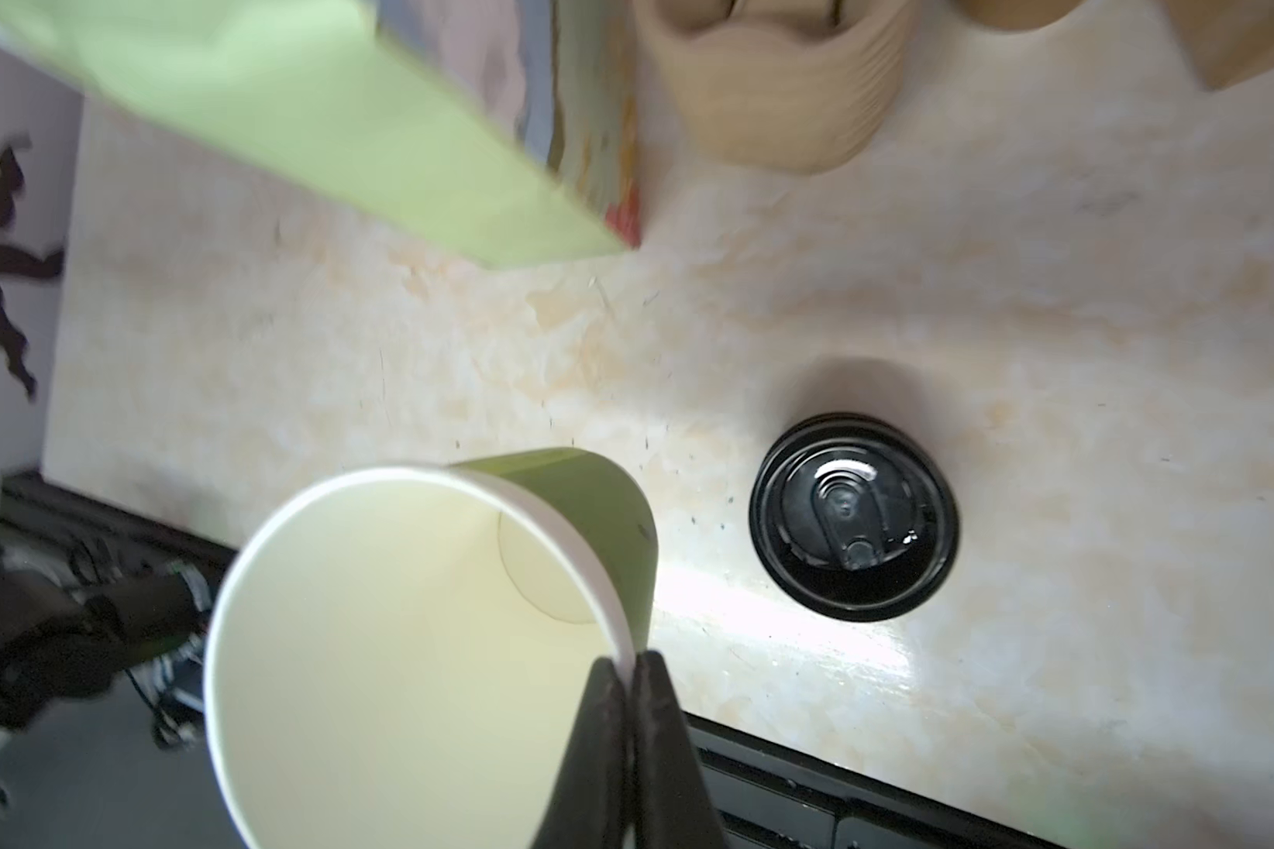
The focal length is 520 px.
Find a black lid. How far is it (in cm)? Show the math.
Pixel: (852, 498)
Endpoints: (797, 599), (909, 440)
Span in the image = √((909 - 797)² + (599 - 440)²) = 194 px
True span ≈ 9.0 cm
Depth = focal length × true span / span in the image = 520 × 9.0 / 194 = 24.1 cm
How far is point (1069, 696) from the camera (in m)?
0.254
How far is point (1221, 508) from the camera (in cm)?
23.7
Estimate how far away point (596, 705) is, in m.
0.078
